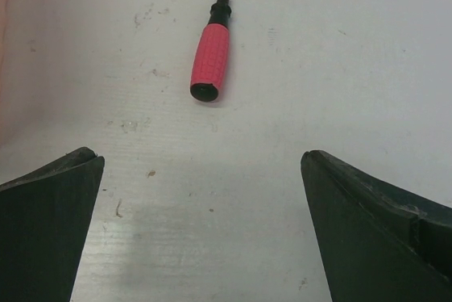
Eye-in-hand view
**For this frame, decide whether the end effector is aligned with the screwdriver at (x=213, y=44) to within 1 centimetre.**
no

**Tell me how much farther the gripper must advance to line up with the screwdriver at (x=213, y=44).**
Around 10.5 centimetres to go.

